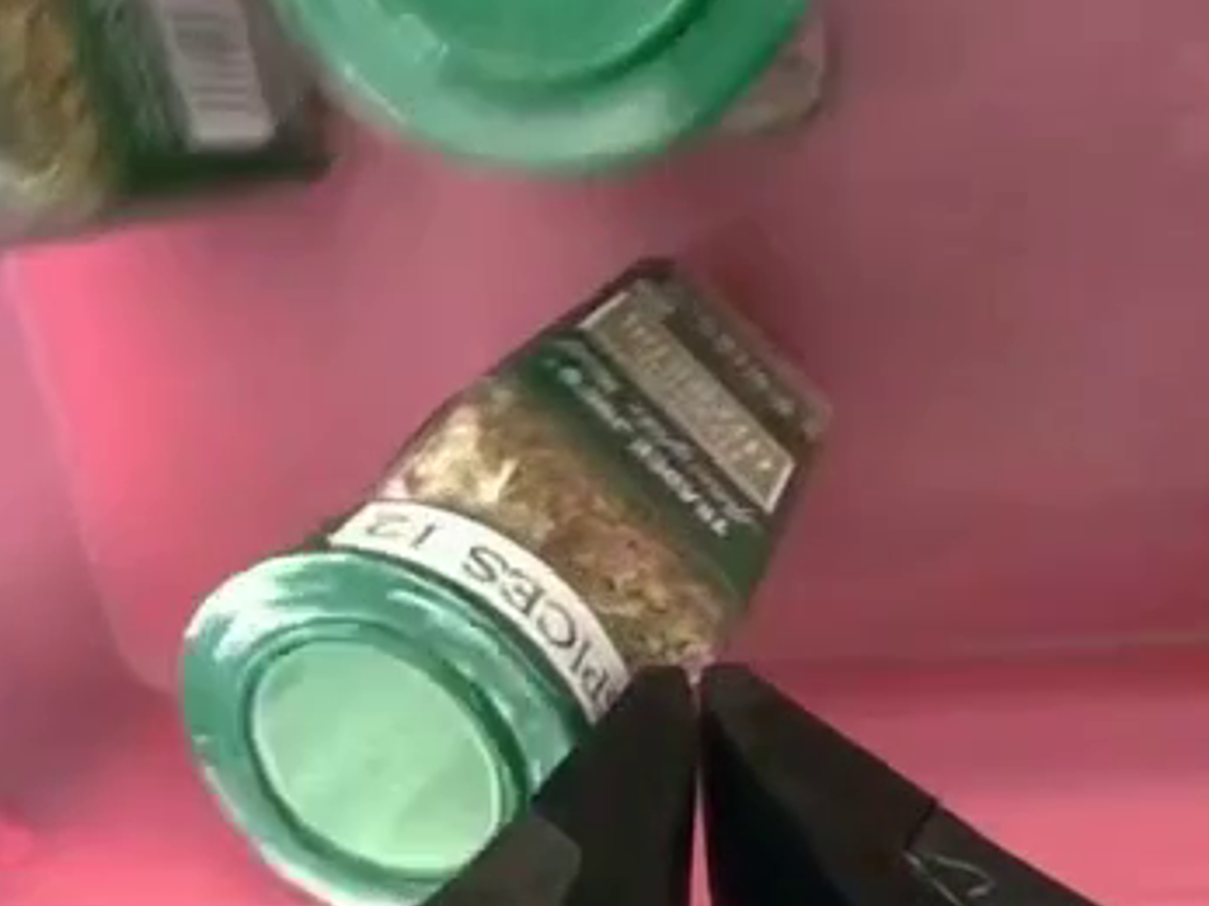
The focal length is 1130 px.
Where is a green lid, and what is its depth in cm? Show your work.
Location: (548, 12)
Endpoints: (290, 22), (796, 22)
Apparent size = 796 − 290 = 506 px
Real size ≈ 4.0 cm
Distance = focal length × real size ÷ apparent size = 1130 × 4.0 ÷ 506 = 8.9 cm
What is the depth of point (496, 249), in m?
0.207
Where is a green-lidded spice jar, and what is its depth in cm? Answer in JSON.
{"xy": [409, 660], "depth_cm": 10.7}
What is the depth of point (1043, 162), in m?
0.185
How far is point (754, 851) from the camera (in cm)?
8.1
